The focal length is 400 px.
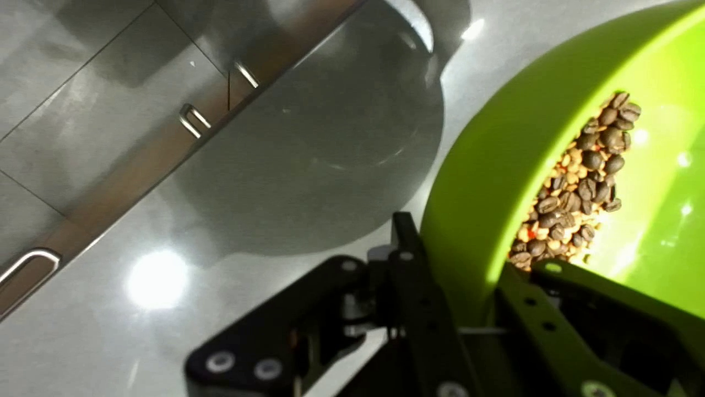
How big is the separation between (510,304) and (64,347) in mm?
359

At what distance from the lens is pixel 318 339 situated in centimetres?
10.4

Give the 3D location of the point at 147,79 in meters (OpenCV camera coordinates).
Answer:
(-0.547, -0.318, 1.070)

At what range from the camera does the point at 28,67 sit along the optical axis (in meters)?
0.996

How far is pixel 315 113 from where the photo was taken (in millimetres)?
306

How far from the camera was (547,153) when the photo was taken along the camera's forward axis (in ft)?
0.330

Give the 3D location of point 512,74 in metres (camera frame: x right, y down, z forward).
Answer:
(0.133, -0.105, 0.339)

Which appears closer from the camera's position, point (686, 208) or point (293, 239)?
point (686, 208)

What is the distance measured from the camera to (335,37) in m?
0.290

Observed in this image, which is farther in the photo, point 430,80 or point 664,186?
point 430,80

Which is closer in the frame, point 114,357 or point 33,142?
point 114,357

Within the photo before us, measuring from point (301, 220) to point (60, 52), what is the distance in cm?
102.5

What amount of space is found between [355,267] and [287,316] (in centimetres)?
2.8

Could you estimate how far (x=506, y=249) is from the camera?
0.339 feet

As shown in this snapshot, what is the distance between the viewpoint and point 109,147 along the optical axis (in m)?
1.113

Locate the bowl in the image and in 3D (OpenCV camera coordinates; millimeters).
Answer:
[491,149], at (40, -15, 119)

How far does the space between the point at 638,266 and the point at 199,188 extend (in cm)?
28.5

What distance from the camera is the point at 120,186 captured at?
3.798ft
